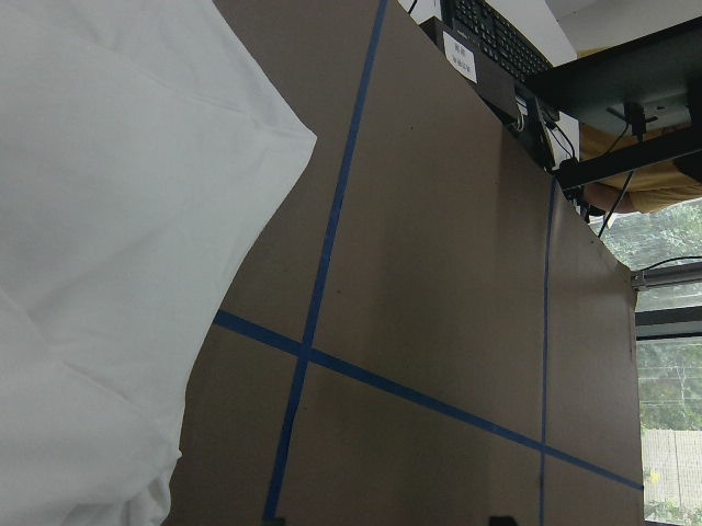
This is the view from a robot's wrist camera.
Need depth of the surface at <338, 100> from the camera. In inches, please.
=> 17.7 in
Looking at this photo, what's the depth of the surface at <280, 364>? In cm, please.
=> 35.4 cm
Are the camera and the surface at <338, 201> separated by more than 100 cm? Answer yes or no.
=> no
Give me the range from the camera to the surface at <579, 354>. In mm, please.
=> 762 mm
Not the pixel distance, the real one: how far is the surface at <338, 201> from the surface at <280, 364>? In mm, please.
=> 148 mm
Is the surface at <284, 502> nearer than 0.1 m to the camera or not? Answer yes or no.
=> no
